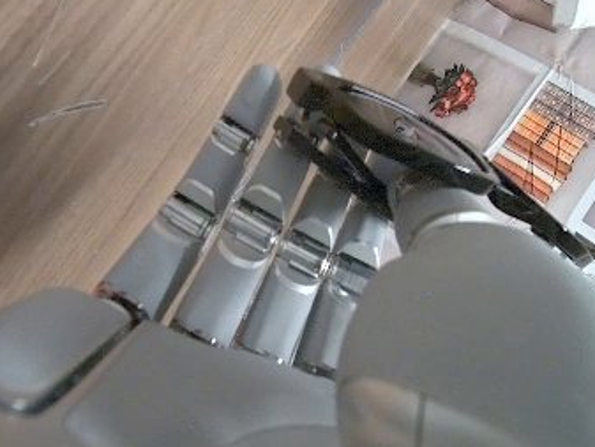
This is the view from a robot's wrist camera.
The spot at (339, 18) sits 376 millimetres from the camera.
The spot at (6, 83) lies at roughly 153 millimetres from the camera.
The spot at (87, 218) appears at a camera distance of 227 millimetres.
